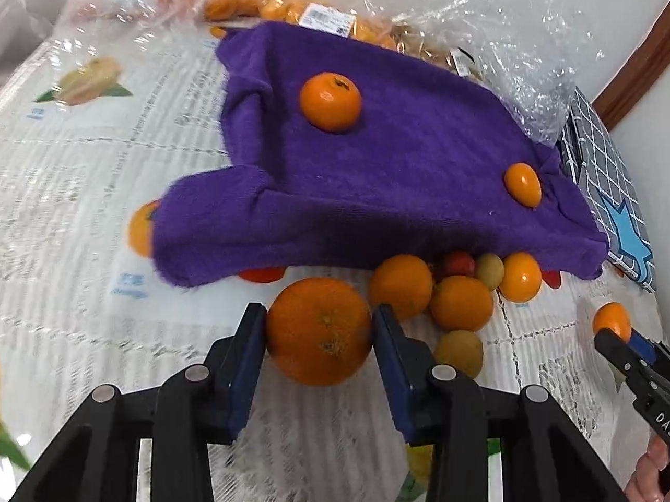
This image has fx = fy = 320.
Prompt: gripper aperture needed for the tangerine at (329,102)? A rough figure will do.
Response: Something like 4 centimetres.

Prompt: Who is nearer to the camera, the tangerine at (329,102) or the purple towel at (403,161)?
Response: The tangerine is in front.

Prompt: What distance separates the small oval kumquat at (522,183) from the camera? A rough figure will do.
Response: About 24 centimetres.

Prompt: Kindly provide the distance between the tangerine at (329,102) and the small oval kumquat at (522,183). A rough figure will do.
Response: Approximately 18 centimetres.

